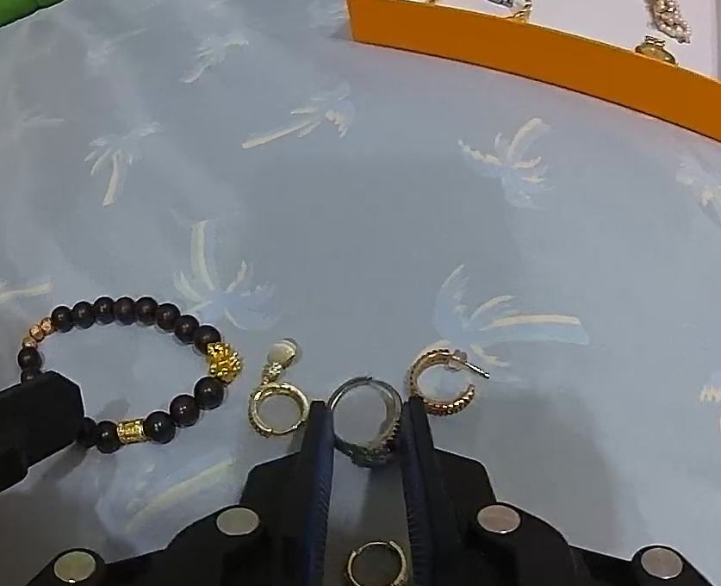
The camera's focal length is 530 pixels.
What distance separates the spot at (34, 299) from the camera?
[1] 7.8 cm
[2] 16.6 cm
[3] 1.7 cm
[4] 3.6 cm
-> 2
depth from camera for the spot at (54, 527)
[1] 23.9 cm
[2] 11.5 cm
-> 2
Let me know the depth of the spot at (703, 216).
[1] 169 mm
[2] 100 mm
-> 1
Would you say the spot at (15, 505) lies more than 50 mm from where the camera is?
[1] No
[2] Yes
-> 2
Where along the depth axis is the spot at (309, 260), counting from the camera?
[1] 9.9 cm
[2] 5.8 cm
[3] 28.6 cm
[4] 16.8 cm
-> 4
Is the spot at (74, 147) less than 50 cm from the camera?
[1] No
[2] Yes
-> 2
